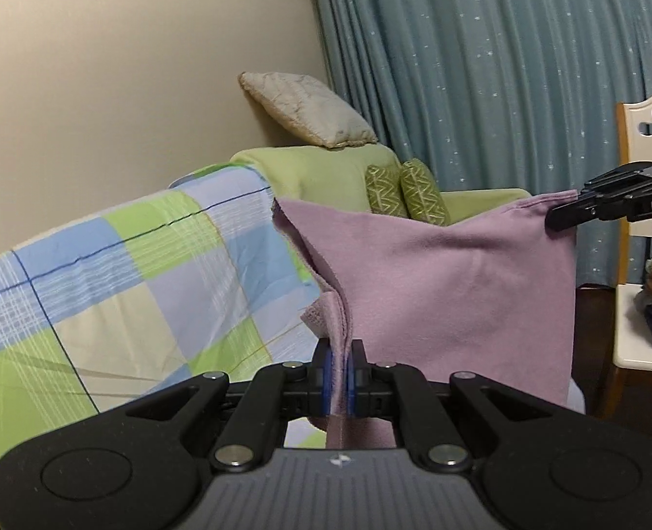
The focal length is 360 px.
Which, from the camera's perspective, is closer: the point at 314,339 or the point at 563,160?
the point at 314,339

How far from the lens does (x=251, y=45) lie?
1148 mm

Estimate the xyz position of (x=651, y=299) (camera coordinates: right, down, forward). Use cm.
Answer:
(69.1, 7.4, 53.8)

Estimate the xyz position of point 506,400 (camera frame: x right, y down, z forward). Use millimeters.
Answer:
(44, 34, 78)

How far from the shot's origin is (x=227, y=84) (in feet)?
3.523

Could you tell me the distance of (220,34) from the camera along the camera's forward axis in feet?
3.360

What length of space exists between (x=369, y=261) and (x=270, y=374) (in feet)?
0.332

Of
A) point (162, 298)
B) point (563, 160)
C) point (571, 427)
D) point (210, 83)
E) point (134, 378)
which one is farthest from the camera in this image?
point (563, 160)

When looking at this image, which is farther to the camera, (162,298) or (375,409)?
(162,298)

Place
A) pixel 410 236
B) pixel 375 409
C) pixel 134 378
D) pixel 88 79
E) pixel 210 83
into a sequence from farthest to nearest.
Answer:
1. pixel 210 83
2. pixel 88 79
3. pixel 134 378
4. pixel 410 236
5. pixel 375 409

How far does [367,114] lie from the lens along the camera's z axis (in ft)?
4.928

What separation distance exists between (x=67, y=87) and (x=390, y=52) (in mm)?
1326

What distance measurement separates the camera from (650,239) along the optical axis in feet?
3.596

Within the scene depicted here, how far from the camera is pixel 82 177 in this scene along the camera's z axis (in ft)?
2.279

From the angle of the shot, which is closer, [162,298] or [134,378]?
[134,378]

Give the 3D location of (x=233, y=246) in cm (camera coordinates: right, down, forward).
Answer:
(-16.8, -3.4, 64.7)

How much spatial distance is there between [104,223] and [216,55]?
32.25 inches

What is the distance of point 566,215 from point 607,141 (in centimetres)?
146.1

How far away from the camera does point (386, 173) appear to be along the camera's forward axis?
112.4cm

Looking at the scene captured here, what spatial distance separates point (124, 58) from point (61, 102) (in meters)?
0.231

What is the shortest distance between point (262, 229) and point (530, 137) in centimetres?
123.6

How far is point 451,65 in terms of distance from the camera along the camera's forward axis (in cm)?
135.6

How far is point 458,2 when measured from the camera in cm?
118.7
